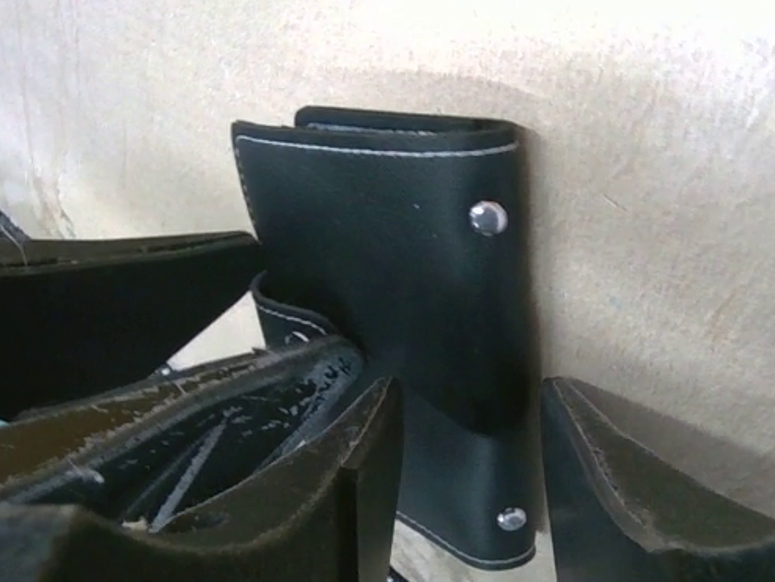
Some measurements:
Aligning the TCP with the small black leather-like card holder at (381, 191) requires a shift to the left.
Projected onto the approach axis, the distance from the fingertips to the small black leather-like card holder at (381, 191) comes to 25 mm.
